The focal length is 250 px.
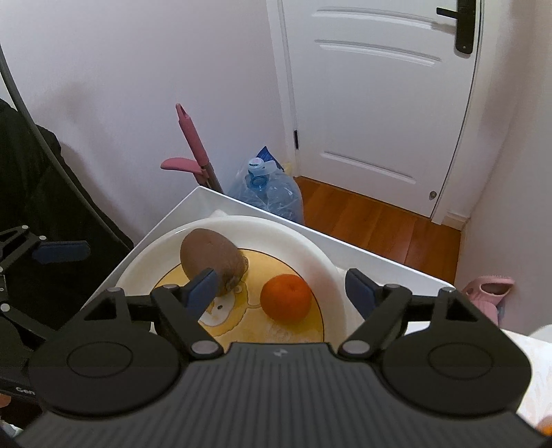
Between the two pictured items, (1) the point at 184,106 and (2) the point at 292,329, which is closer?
(2) the point at 292,329

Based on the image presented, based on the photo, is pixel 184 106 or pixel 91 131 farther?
pixel 184 106

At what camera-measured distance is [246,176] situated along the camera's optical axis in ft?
2.888

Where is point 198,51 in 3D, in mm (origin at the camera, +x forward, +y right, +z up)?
(676, -254, 514)

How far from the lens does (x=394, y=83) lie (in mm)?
823

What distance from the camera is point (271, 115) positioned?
3.777 feet

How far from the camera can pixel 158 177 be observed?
74.0cm

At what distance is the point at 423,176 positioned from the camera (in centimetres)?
103.0

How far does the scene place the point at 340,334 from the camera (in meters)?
0.161

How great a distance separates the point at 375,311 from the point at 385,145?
1114 millimetres

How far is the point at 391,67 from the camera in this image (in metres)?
0.781

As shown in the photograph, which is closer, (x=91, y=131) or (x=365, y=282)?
(x=365, y=282)

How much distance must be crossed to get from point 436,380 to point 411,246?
1.202m

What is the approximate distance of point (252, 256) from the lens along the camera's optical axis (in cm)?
23.6

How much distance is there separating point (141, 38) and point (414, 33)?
0.860 meters

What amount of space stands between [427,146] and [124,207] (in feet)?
3.718

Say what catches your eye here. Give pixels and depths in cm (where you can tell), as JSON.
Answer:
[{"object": "kiwi", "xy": [210, 258], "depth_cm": 20.0}, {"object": "plate", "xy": [311, 246], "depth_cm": 20.5}, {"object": "blue water bottle", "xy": [266, 193]}, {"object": "orange", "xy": [285, 298], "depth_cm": 17.6}]

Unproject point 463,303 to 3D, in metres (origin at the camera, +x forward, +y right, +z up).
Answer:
(0.071, 0.067, -0.033)
